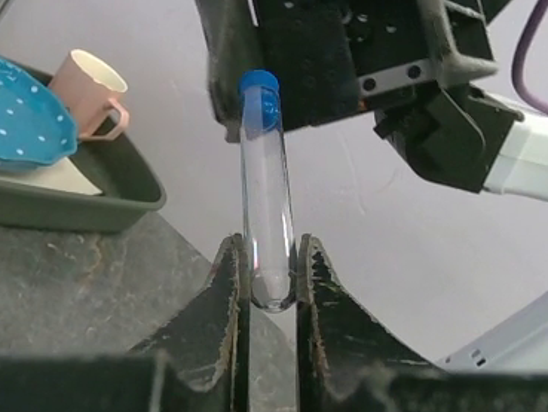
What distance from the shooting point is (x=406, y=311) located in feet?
2.650

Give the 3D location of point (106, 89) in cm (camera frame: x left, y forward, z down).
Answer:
(20.5, 71.0, -14.2)

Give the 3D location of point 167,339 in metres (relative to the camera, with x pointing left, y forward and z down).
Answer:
(0.016, 0.087, 0.020)

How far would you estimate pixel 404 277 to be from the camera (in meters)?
0.799

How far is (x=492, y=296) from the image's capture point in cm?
77.4

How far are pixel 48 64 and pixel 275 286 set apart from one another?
0.846 m

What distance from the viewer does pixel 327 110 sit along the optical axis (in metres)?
0.247

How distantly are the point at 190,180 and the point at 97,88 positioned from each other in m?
0.200

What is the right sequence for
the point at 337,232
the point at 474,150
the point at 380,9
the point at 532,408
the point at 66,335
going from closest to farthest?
the point at 532,408 → the point at 380,9 → the point at 474,150 → the point at 66,335 → the point at 337,232

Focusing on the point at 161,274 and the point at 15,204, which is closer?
the point at 15,204

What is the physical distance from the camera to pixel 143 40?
2.719ft

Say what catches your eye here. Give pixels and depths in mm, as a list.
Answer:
- blue cap [260,81]: 182 mm

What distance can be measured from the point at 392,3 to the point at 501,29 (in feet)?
1.693

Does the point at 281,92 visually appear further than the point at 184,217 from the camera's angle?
No

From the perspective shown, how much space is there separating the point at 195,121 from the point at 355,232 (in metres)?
0.276

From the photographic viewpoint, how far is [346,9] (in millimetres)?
244

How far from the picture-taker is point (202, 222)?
2.795 feet

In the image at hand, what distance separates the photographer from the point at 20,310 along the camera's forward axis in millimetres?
497
